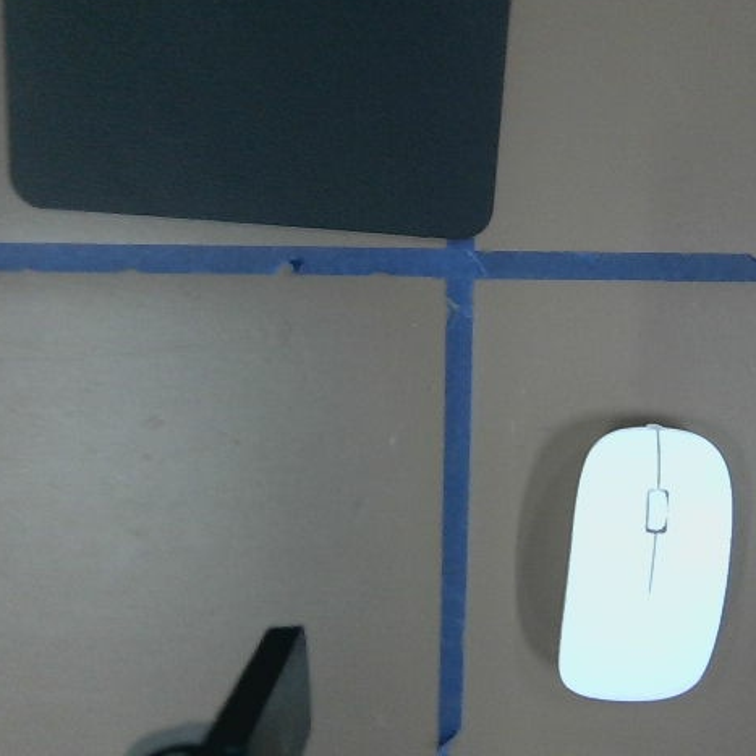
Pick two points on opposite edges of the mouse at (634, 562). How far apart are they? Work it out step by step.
True size ≈ 5.9 cm
Opposite edges: (569, 555), (728, 573)
Size in pixels = sqrt((728 - 569)^2 + (573 - 555)^2) = 160 px
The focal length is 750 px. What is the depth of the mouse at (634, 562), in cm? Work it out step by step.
Distance from the camera = focal length * true size / size in pixels = 750 * 5.9 / 160 = 27.7 cm
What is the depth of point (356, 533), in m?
0.270
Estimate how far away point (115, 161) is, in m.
0.237
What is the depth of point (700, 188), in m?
0.244
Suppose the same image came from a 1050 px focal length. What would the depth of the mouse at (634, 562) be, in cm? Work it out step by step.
Distance from the camera = focal length * true size / size in pixels = 1050 * 5.9 / 160 = 38.7 cm
